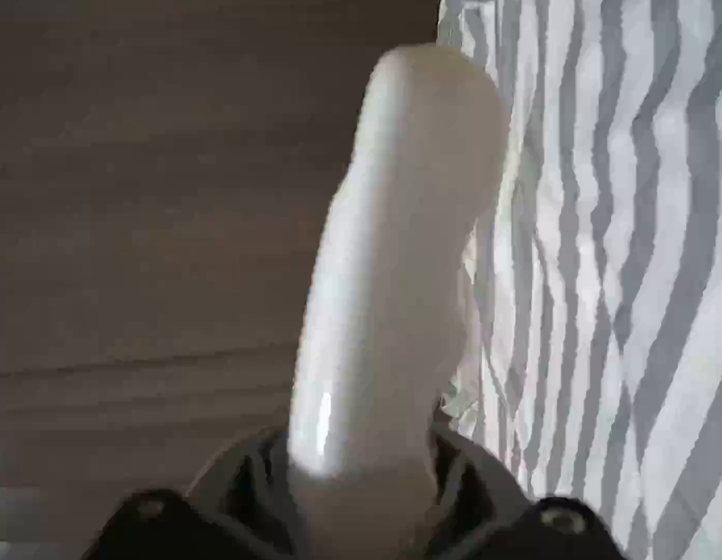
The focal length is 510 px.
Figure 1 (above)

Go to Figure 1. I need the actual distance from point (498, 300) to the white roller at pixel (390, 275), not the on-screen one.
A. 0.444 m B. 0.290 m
B. 0.290 m
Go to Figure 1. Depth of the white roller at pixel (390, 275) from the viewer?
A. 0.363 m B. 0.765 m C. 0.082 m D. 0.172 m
C. 0.082 m
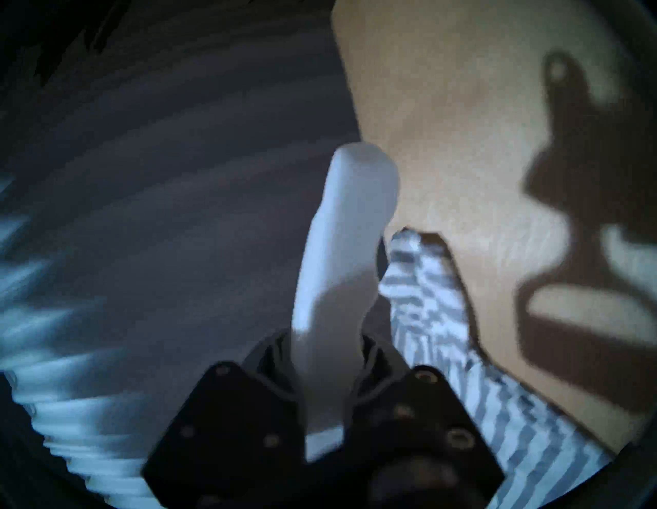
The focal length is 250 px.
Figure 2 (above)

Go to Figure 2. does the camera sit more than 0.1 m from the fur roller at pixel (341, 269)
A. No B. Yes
A. No
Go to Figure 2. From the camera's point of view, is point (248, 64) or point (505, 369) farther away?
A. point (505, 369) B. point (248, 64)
B. point (248, 64)
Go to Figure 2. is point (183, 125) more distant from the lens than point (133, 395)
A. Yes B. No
B. No
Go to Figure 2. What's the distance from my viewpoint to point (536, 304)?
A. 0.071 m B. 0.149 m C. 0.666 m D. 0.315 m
B. 0.149 m
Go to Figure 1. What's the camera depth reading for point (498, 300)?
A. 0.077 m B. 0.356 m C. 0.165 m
B. 0.356 m
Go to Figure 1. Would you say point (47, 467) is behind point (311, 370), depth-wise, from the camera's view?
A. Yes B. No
A. Yes
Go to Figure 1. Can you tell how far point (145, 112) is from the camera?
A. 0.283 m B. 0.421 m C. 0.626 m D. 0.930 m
D. 0.930 m
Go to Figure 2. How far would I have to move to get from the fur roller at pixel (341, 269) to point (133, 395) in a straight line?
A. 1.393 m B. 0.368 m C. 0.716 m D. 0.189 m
A. 1.393 m
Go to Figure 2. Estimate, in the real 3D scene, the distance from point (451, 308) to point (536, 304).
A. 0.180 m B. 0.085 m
B. 0.085 m
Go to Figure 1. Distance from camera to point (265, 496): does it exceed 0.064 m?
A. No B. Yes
B. Yes
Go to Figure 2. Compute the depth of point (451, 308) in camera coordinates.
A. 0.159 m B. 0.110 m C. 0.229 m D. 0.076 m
C. 0.229 m
